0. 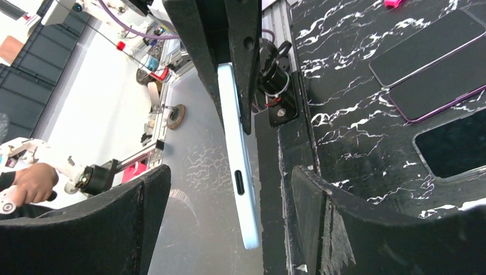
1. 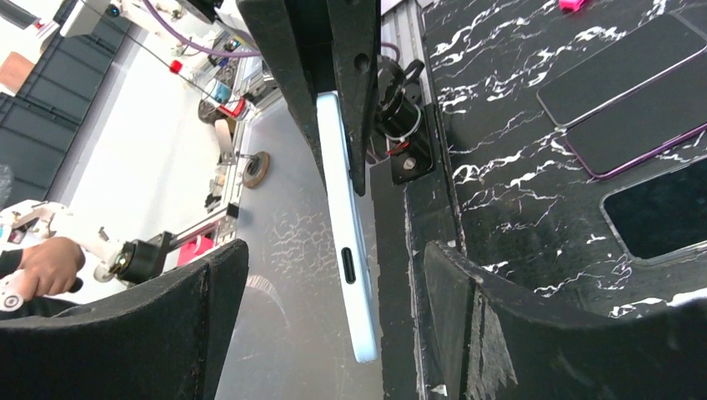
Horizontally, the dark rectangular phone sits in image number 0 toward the right.
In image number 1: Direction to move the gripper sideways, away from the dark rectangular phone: left.
